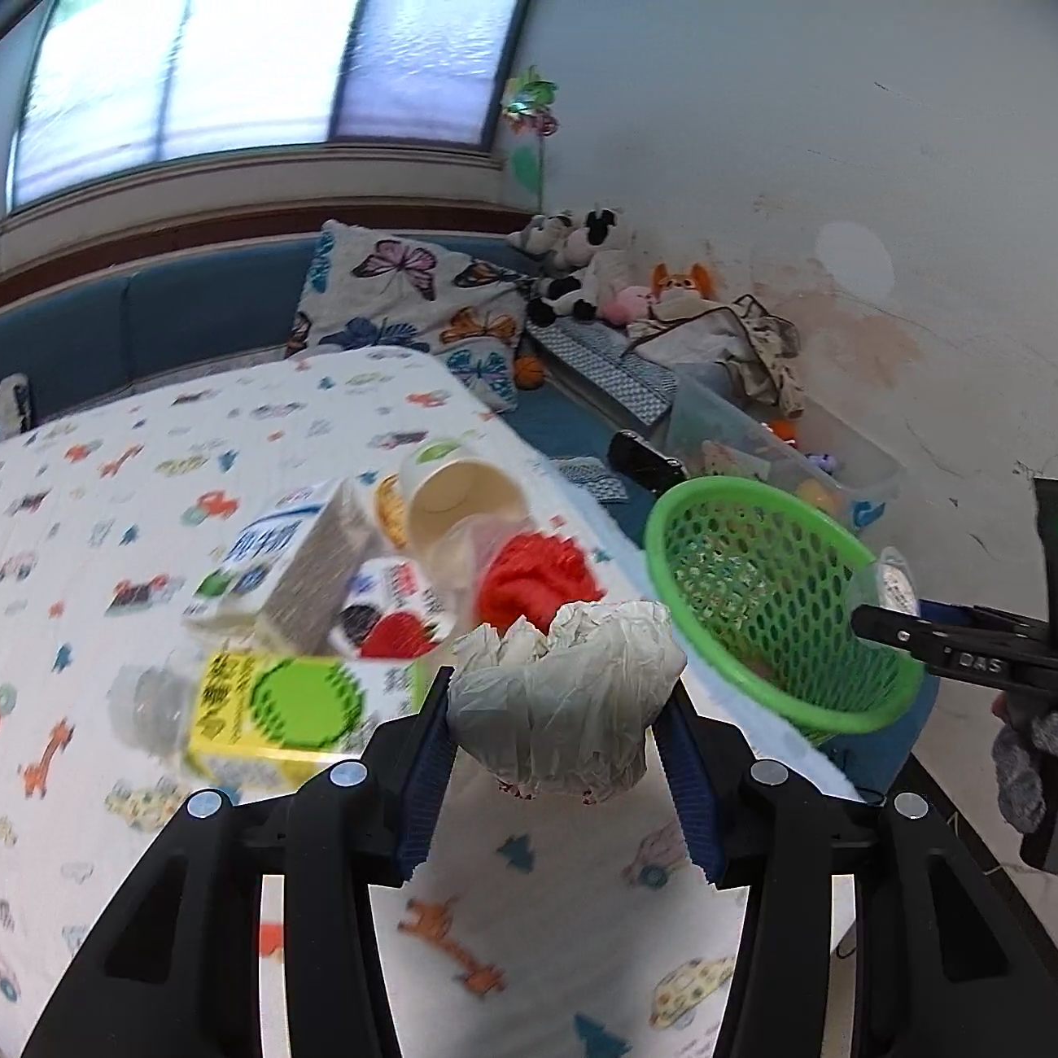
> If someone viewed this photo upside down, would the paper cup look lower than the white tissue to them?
yes
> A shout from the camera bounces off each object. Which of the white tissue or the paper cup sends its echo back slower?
the paper cup
